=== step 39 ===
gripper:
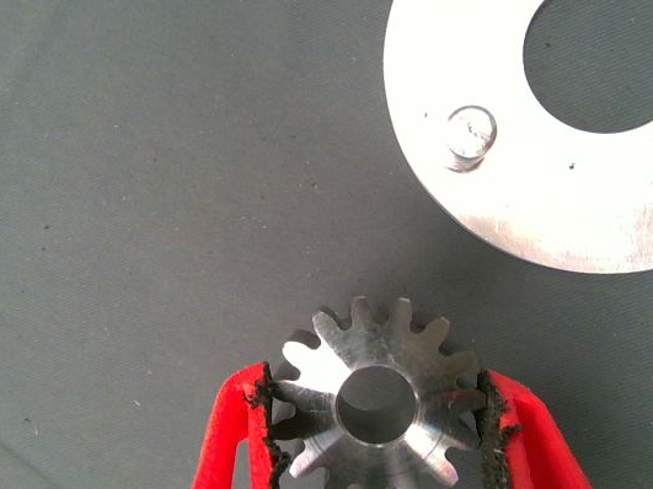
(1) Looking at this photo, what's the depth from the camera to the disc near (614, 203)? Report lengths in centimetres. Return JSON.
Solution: {"value_cm": 14.8}
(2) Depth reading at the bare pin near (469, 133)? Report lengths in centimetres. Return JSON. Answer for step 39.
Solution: {"value_cm": 14.8}
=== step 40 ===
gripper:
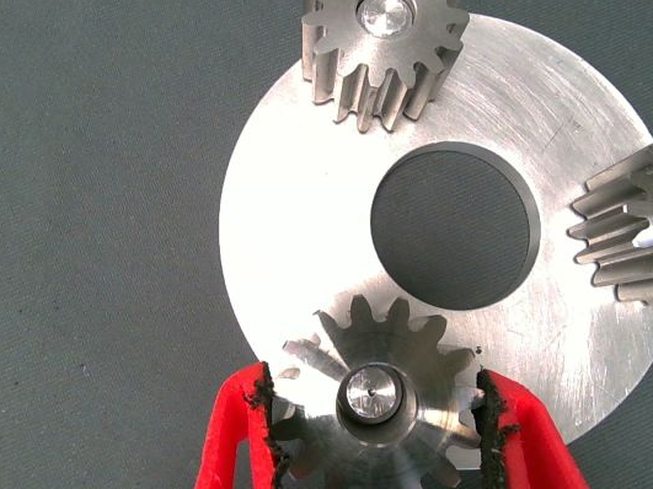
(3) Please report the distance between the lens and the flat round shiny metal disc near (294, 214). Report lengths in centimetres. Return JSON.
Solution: {"value_cm": 14.1}
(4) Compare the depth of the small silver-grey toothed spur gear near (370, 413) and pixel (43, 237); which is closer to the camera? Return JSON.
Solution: {"value": "small silver-grey toothed spur gear near (370, 413)"}
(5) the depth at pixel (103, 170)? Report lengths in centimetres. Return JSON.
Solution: {"value_cm": 14.2}
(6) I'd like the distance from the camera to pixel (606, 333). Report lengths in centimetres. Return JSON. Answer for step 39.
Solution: {"value_cm": 14.9}
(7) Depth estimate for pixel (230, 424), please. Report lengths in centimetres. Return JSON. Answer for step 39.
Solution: {"value_cm": 7.9}
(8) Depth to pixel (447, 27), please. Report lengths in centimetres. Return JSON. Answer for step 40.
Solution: {"value_cm": 12.5}
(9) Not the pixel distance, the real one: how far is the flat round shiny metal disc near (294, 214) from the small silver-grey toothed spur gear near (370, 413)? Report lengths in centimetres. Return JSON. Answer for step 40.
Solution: {"value_cm": 6.9}
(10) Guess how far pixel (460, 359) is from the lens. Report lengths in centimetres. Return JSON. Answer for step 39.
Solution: {"value_cm": 9.0}
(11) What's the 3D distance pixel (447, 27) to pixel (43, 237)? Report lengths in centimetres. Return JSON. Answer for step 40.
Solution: {"value_cm": 12.5}
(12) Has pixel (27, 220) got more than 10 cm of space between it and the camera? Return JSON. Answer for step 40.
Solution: {"value": true}
